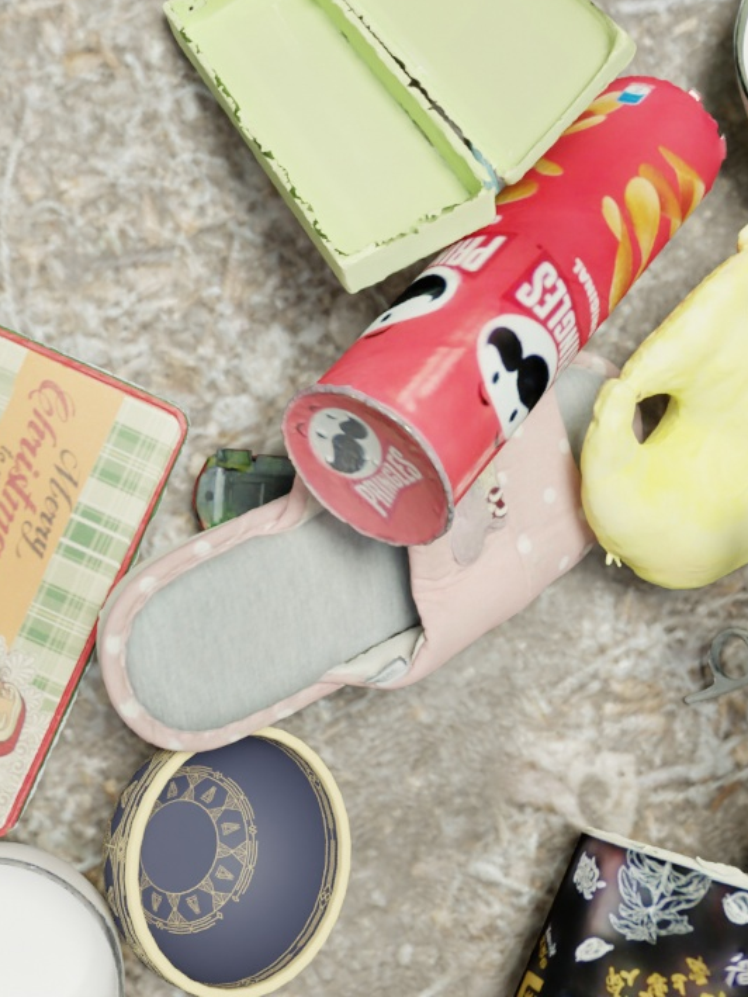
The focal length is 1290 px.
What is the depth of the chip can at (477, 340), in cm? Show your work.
Edges: (714, 118), (326, 509)
Real size parallel to the image plane ≈ 21.9 cm
Size in the image = √((714 - 326)² + (509 - 118)²) = 551 px
Distance = focal length × real size / size in the image = 1290 × 21.9 / 551 = 51.3 cm
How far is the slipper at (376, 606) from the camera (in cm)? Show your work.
Edges: (105, 689), (578, 483)
Real size parallel to the image plane ≈ 21.6 cm
Size in the image = √((578 - 105)² + (689 - 483)²) = 516 px
Distance = focal length × real size / size in the image = 1290 × 21.6 / 516 = 54.0 cm
